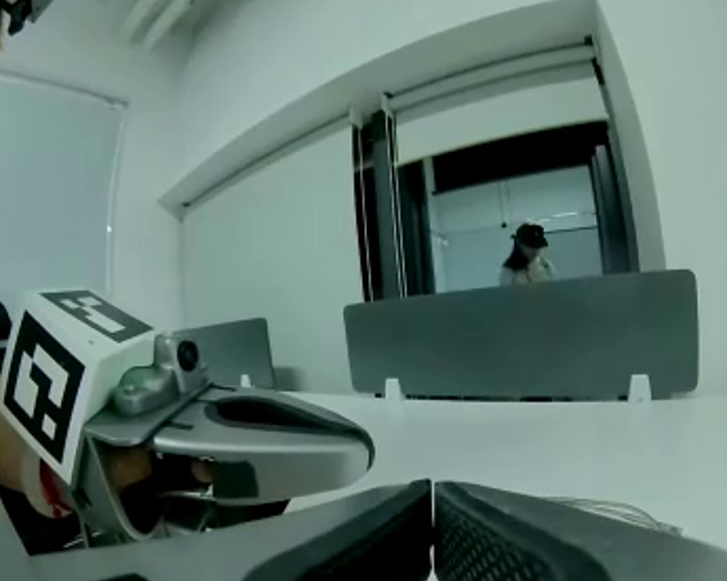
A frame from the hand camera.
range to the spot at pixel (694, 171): 45.0 centimetres.
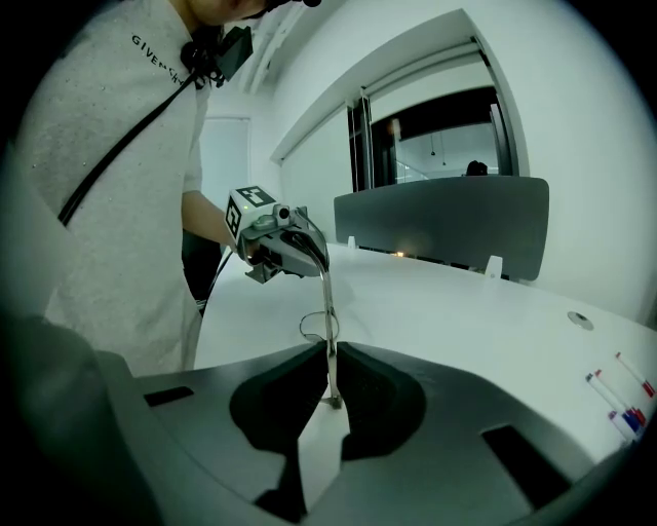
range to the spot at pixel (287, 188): 179.0 centimetres.
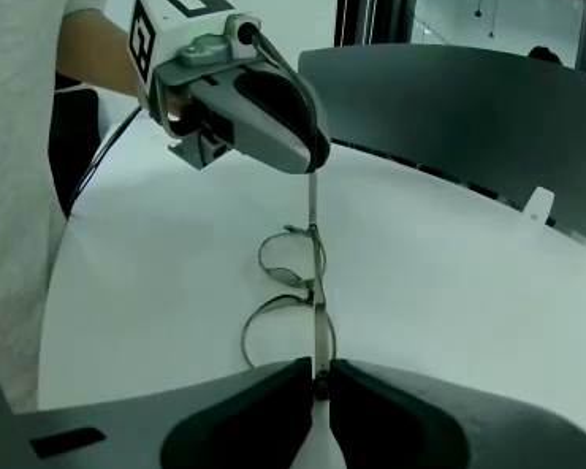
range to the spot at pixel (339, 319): 15.2 centimetres.
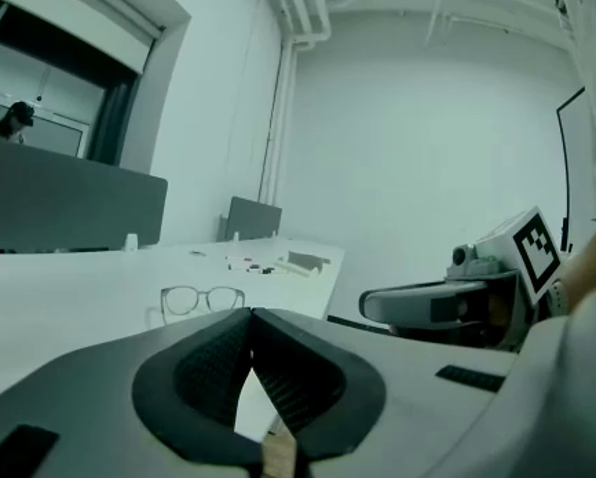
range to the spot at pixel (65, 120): 179.4 centimetres.
